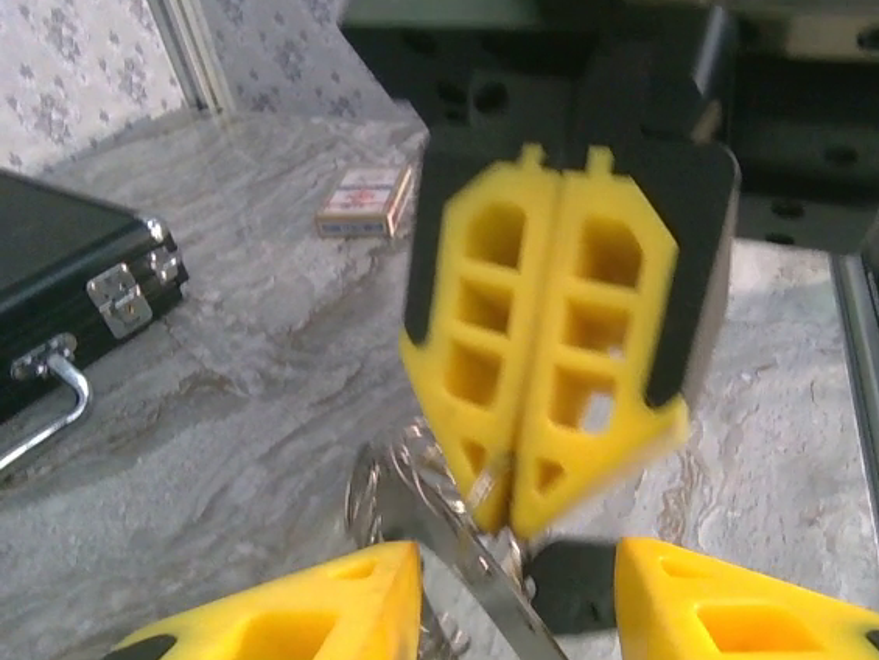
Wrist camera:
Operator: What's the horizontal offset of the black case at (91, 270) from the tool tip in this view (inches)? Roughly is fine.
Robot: left by 10 inches
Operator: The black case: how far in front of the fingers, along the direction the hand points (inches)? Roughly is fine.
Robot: around 10 inches
